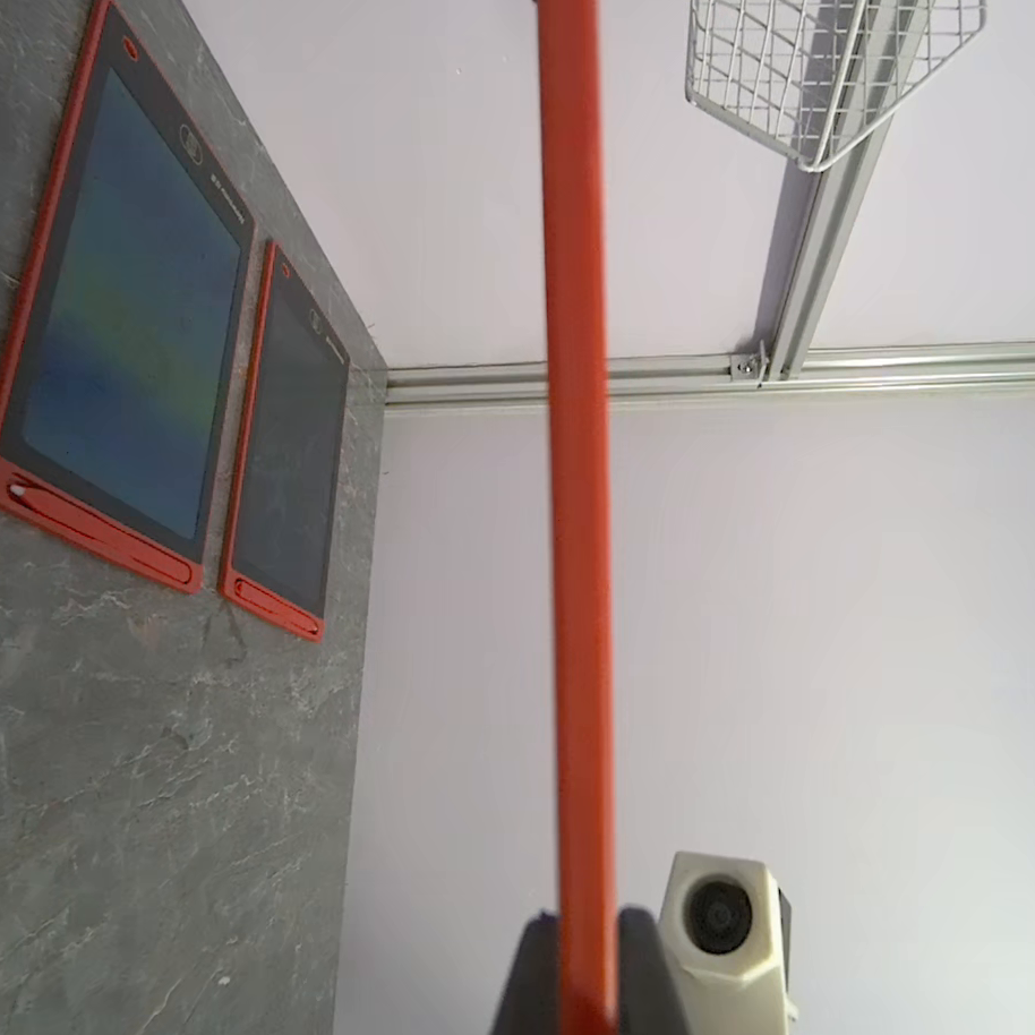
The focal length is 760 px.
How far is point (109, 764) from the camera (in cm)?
33.5
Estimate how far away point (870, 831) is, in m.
0.673
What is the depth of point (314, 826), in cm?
54.9
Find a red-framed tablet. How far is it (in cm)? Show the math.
Position in the image: (114, 376)
Edge pixels: (83, 547), (181, 106)
Size in pixels = √((181 - 83)² + (547 - 106)²) = 452 px
Physical size ≈ 22.3 cm
Distance = focal length · physical size / size in pixels = 760 · 22.3 / 452 = 37.5 cm
